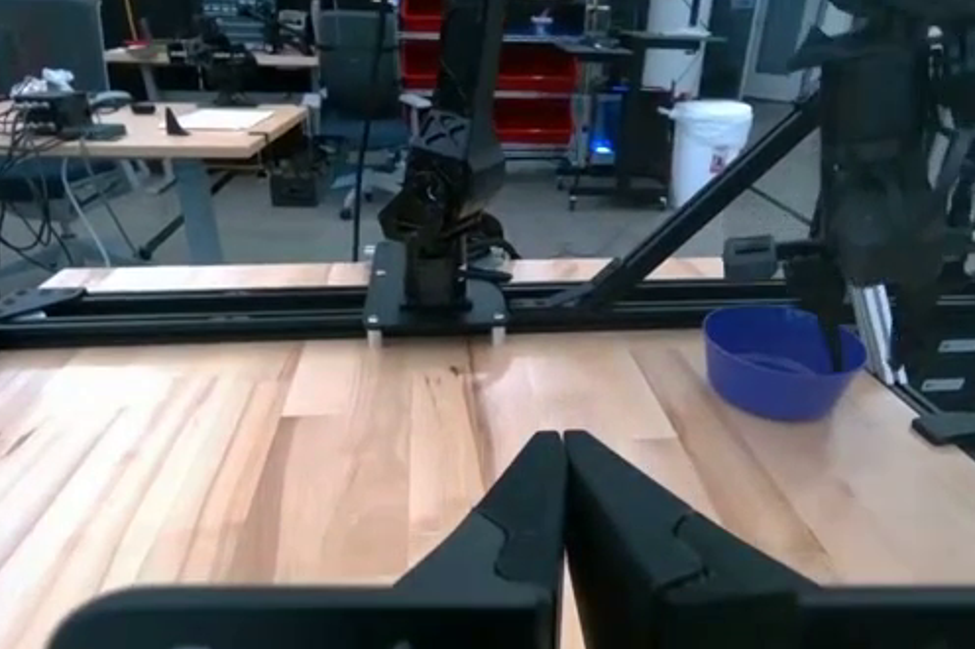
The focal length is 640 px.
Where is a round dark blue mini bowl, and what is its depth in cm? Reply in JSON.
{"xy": [771, 349], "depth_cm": 53.3}
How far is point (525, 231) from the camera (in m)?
3.297
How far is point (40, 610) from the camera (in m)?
0.298
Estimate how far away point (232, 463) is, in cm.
39.9
